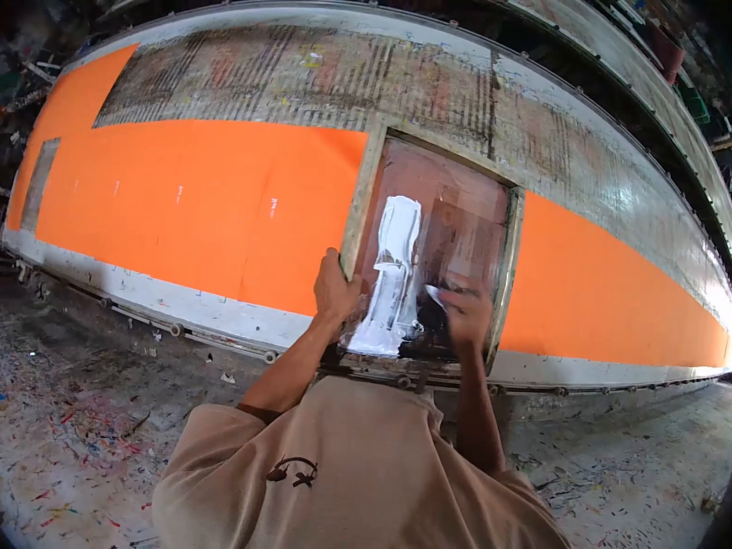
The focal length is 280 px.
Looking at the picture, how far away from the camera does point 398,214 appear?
617 mm

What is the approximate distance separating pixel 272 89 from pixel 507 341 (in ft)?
3.349

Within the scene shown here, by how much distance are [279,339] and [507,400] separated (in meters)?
1.399

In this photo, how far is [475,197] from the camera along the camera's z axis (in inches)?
26.51

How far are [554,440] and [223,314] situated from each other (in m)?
1.726

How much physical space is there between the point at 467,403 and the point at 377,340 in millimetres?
243

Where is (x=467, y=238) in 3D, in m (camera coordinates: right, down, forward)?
(0.256, -0.091, 0.673)

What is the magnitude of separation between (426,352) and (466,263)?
9.49 inches

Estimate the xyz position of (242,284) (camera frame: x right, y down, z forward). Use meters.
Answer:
(-0.304, 0.024, 0.650)

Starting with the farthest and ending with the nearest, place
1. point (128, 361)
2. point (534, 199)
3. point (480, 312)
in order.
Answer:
point (128, 361) > point (534, 199) > point (480, 312)

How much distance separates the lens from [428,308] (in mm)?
662

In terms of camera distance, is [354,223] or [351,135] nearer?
[354,223]

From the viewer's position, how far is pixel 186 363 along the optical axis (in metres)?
1.209

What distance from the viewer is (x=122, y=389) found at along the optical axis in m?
0.777

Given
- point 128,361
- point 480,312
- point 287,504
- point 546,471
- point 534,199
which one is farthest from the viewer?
point 128,361

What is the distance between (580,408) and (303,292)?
2.097 meters

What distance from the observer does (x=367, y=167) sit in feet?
1.823

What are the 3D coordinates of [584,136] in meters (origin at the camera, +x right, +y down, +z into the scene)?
(0.844, -0.535, 0.735)

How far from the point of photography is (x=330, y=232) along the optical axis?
0.666 m

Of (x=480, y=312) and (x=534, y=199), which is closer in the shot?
(x=480, y=312)

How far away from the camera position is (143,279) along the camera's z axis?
2.030 ft

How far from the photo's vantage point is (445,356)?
0.661 metres

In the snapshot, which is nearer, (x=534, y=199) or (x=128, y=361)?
(x=534, y=199)
